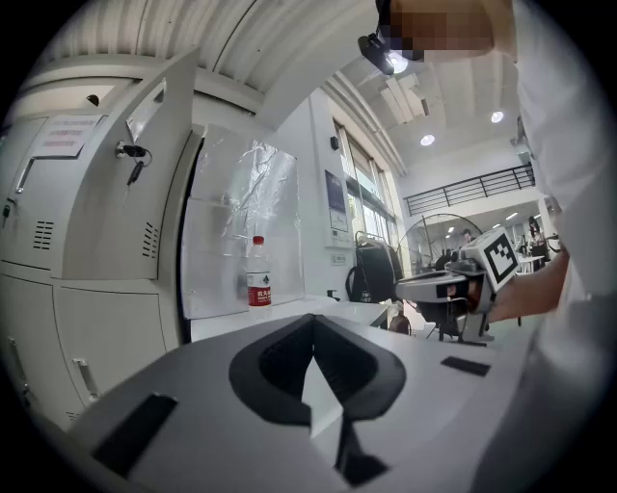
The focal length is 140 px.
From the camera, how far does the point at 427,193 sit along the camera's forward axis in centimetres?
442.5

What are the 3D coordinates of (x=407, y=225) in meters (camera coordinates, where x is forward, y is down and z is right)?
(4.704, -0.728, 3.481)

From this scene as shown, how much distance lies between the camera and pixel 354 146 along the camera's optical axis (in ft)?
11.437

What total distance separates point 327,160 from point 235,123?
106.9 centimetres

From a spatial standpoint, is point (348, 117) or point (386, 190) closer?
point (348, 117)

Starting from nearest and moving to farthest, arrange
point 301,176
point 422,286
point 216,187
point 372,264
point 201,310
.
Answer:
point 422,286
point 201,310
point 216,187
point 301,176
point 372,264

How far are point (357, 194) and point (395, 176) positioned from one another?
3.728m

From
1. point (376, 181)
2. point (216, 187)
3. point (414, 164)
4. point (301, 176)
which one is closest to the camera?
point (216, 187)

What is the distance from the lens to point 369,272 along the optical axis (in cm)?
153.1

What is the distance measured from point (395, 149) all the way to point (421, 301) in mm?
5986

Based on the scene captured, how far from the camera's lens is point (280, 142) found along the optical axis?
112.9cm

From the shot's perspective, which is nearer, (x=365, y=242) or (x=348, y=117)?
(x=365, y=242)

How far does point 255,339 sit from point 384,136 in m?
5.582

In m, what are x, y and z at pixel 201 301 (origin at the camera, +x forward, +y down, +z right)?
(0.335, 0.156, -0.303)

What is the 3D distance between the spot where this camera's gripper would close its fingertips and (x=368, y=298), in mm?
1482

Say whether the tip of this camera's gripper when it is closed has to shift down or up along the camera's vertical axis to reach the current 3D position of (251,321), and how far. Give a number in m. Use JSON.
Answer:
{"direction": "down", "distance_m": 0.156}

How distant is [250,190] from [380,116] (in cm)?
540.8

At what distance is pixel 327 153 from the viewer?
161.2cm

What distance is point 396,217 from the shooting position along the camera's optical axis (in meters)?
4.639

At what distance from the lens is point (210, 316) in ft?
1.122

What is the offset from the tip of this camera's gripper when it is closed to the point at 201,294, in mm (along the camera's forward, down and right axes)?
(229, 81, -311)

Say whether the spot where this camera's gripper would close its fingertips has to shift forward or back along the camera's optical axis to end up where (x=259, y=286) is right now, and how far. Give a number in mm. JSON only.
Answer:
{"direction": "forward", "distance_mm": 260}

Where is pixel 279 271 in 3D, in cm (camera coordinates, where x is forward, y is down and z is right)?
(53.0, 9.4, -11.9)

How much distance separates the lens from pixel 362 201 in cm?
271.8

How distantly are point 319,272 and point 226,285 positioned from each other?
0.900 meters

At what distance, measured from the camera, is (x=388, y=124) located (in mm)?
3656

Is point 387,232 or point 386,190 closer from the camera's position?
point 387,232
